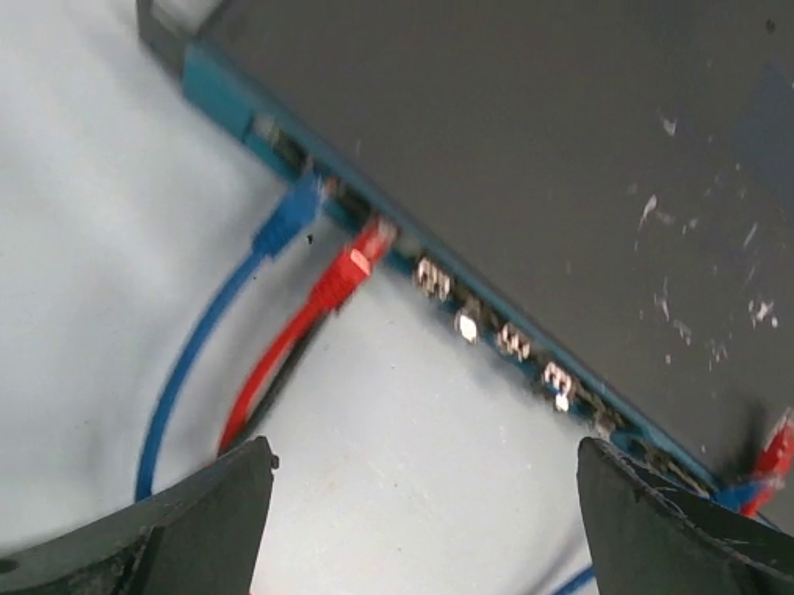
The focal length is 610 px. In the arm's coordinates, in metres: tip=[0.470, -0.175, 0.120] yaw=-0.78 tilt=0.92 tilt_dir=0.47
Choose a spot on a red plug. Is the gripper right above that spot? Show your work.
Red plug: at (353, 266)
Where the gripper would land: (323, 418)
Error right in the image ≈ 0.001 m
Error up in the image ≈ 0.054 m
Image right, in the arm's axes = (cos(yaw), sin(yaw)) = (cos(-0.78), sin(-0.78)) = (0.711, -0.703)
Image up, in the arm's axes = (-sin(yaw), cos(yaw)) = (0.703, 0.711)
Move = error right * image right + error up * image up = 0.001 * (0.711, -0.703) + 0.054 * (0.703, 0.711) = (0.039, 0.038) m
Target = tip + move = (0.470, -0.175) + (0.039, 0.038) = (0.509, -0.137) m
Distance to move = sqrt(0.039^2 + 0.038^2) = 0.054 m
Lined up (within 0.02 m)? 0.054 >= 0.02, so no
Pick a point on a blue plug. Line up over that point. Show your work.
Blue plug: at (290, 212)
Where the gripper would land: (323, 418)
Error right in the image ≈ -0.019 m
Error up in the image ≈ 0.072 m
Image right, in the arm's axes = (cos(yaw), sin(yaw)) = (cos(-0.78), sin(-0.78)) = (0.711, -0.703)
Image up, in the arm's axes = (-sin(yaw), cos(yaw)) = (0.703, 0.711)
Move = error right * image right + error up * image up = -0.019 * (0.711, -0.703) + 0.072 * (0.703, 0.711) = (0.037, 0.065) m
Target = tip + move = (0.470, -0.175) + (0.037, 0.065) = (0.507, -0.110) m
Distance to move = sqrt(0.037^2 + 0.065^2) = 0.075 m
Lined up to begin with (within 0.02 m)? 0.075 >= 0.02, so no
